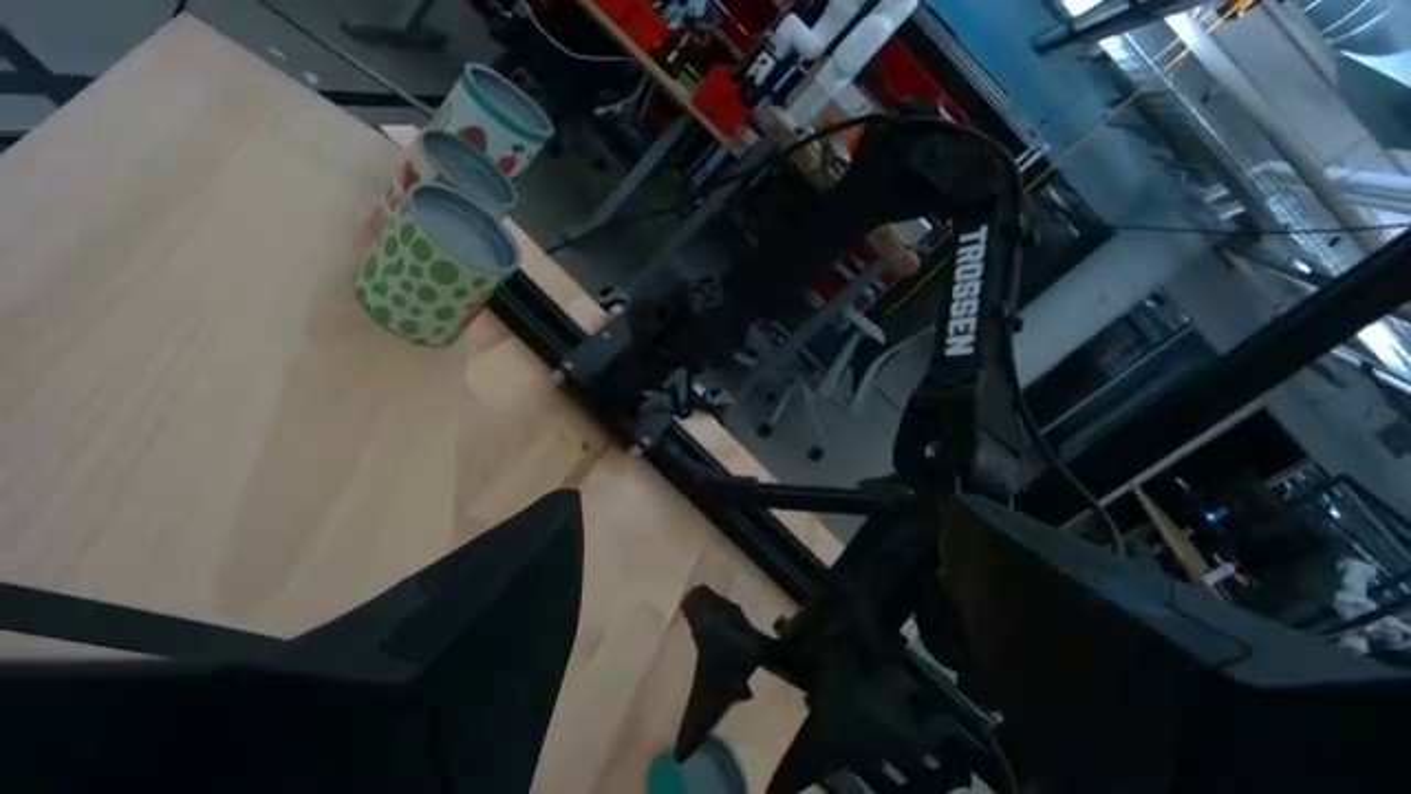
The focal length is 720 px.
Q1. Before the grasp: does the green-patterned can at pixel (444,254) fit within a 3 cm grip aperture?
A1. Nope

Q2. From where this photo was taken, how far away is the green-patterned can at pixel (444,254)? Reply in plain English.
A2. The green-patterned can at pixel (444,254) lies at roughly 13.5 in from the camera.

